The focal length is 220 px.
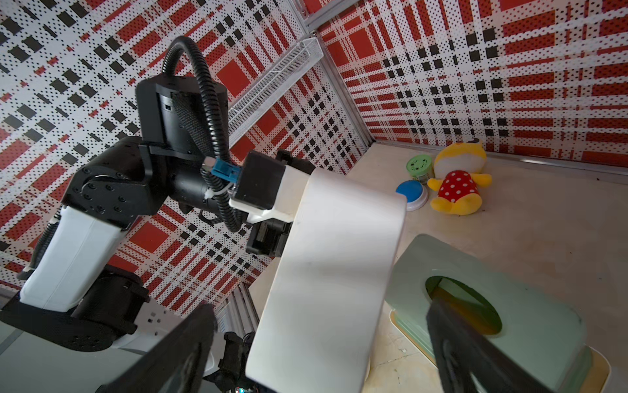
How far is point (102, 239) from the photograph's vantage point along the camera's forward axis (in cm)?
23.1

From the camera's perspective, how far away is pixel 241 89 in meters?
0.669

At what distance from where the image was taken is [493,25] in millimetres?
402

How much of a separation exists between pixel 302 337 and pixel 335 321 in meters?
0.020

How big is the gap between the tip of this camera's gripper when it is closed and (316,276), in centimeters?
3.2

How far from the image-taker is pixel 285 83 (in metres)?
0.653

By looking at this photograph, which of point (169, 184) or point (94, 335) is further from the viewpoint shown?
point (94, 335)

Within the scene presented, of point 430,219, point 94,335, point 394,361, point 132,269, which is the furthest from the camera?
point 132,269

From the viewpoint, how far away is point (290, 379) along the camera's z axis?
0.119m

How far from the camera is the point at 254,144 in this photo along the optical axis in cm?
73.3

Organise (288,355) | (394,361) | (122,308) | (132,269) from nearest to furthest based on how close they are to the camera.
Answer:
1. (288,355)
2. (122,308)
3. (394,361)
4. (132,269)

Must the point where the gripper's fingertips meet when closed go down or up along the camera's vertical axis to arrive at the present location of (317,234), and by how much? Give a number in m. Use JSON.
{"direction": "up", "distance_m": 0.028}

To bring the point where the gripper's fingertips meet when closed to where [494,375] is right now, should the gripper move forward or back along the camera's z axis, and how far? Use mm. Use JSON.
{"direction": "back", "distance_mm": 31}

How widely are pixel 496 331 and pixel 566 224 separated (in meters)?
0.320

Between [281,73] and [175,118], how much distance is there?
57.2 centimetres

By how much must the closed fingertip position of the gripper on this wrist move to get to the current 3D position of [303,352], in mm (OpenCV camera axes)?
(-8, 30, 25)

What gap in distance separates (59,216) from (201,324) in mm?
274

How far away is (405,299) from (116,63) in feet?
2.481

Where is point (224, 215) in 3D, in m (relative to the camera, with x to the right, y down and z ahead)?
(-0.073, 0.017, 0.174)

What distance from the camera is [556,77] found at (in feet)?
1.303

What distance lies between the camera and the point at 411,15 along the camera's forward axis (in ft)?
1.583

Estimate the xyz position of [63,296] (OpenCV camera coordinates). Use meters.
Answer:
(-0.305, 0.116, 0.265)

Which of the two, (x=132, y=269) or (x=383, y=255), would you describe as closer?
(x=383, y=255)

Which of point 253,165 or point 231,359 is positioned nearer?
point 253,165

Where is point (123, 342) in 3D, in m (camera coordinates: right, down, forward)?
(-0.293, 0.211, 0.333)

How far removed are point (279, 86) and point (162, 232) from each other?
0.539 m

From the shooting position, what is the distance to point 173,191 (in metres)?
0.228
